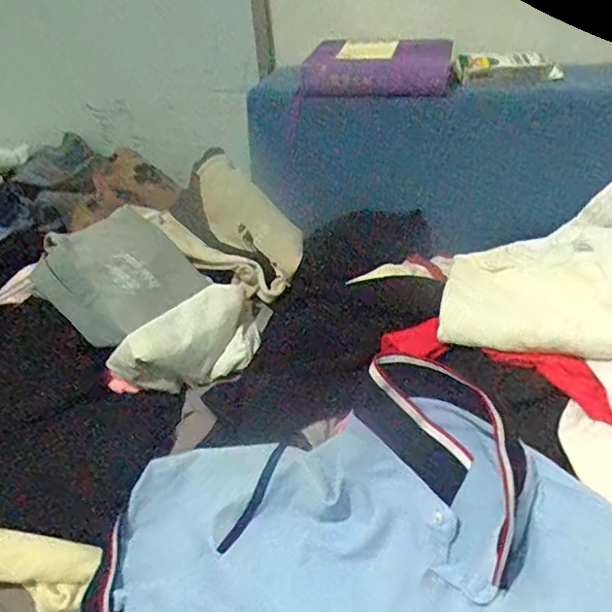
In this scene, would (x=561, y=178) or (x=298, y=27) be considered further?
(x=298, y=27)

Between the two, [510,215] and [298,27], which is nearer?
[510,215]

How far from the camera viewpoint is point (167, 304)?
753 mm

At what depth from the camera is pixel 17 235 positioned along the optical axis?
1.029 meters

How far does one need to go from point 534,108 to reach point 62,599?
77.5 cm

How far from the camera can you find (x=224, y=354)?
28.19 inches

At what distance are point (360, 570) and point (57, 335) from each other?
459mm

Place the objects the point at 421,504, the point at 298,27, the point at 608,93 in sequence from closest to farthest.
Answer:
1. the point at 421,504
2. the point at 608,93
3. the point at 298,27

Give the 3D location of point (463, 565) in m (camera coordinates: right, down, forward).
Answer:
(0.136, 0.224, 0.485)

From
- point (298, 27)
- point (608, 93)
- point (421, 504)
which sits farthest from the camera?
point (298, 27)

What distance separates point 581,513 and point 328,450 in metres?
0.225

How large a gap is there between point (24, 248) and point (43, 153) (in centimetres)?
18.4

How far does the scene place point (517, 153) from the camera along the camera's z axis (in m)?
0.730

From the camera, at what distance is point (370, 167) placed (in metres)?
0.745

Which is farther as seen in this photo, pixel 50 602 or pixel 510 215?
pixel 510 215

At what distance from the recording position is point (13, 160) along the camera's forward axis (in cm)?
99.3

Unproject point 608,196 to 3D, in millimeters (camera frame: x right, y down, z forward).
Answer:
(354, -128, 657)

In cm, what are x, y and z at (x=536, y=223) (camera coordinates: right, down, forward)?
(30.6, -10.9, 74.5)

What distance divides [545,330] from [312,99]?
418 mm

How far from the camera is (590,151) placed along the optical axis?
0.723 m

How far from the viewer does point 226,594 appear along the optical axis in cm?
50.9

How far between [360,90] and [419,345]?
0.338 meters

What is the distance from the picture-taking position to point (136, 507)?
0.576 meters
